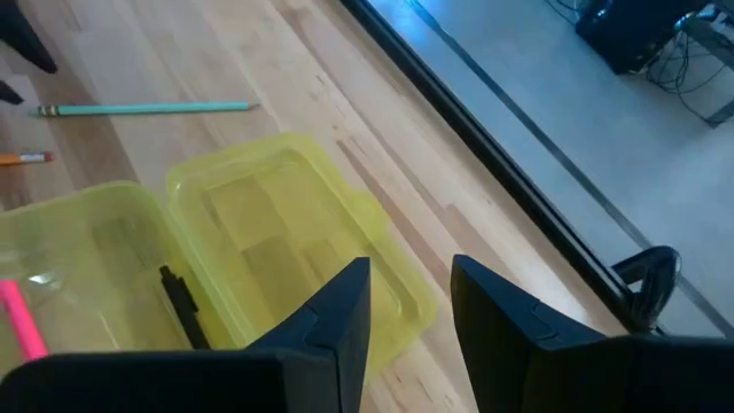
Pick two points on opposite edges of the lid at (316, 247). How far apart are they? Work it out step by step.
True size ≈ 16.3 cm
Endpoints: (213, 304), (382, 211)
Size in the image = √((382 - 213)² + (304 - 211)²) = 193 px
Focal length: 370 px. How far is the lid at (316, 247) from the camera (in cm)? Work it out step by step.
Distance from the camera = focal length · true size / size in the image = 370 · 16.3 / 193 = 31.2 cm
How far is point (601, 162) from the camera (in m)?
1.803
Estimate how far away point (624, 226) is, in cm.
160.7
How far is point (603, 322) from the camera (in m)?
0.347
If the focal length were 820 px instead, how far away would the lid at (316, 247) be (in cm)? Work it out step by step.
Distance from the camera = focal length · true size / size in the image = 820 · 16.3 / 193 = 69.3 cm
